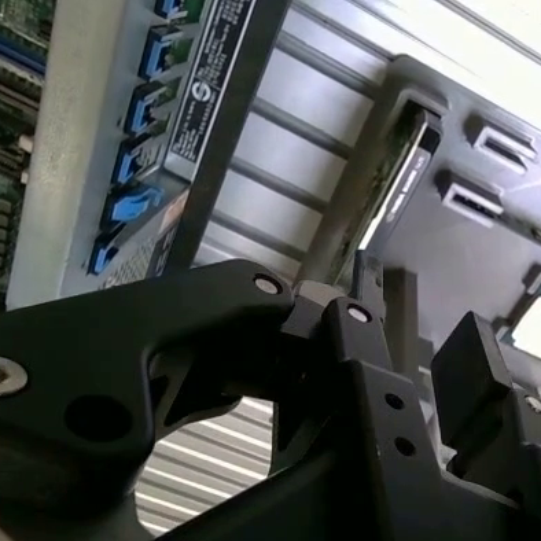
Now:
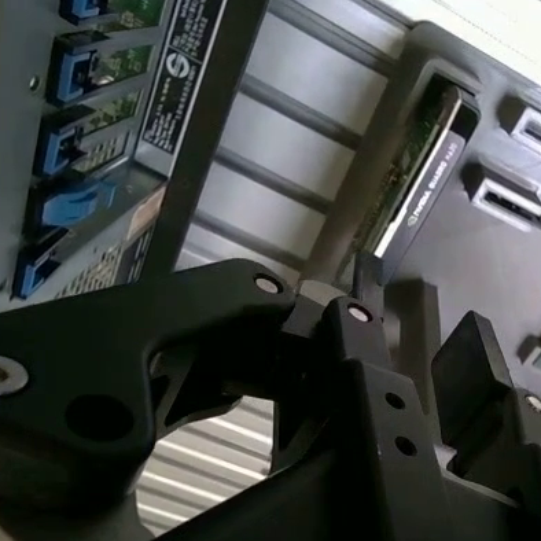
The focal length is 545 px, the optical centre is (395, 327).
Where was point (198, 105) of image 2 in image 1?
[217, 123]
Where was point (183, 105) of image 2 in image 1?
[205, 122]
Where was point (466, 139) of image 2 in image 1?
[431, 153]
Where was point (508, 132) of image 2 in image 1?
[471, 145]
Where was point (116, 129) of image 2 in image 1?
[151, 143]
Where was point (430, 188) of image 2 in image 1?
[404, 192]
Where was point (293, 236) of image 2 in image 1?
[294, 232]
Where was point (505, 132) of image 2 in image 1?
[470, 145]
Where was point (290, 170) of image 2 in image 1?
[292, 176]
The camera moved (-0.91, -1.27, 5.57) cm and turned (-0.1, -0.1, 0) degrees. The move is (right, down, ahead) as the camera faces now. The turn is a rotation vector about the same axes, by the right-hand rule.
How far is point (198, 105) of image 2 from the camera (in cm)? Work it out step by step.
In image 1: (217, 123)
Lens distortion: small
Without the rotation = (217, 123) rotated by (0.1, 0.1, 0) degrees = (218, 122)
Parallax in x = 218 − 198 = 20 px
Pixels from centre = 218 − 395 = -177 px
Depth = (focal length × move right − pixels from centre × move ahead) / parallax = (545 × (-0.91) − (-177) × 5.57) / 20 = (-495.95 − (-985.89)) / 20 = 489.94 / 20 = 24.5 cm
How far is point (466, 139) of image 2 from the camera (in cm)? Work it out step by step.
In image 1: (431, 153)
Lens distortion: small
Without the rotation = (431, 153) rotated by (0.1, 0.1, 0) degrees = (432, 152)
Parallax in x = 432 − 466 = -34 px
Pixels from centre = 432 − 395 = 37 px
Depth = (focal length × move right − pixels from centre × move ahead) / parallax = (545 × (-0.91) − 37 × 5.57) / (-34) = (-495.95 − 206.09) / (-34) = -702.04 / (-34) = 20.6 cm
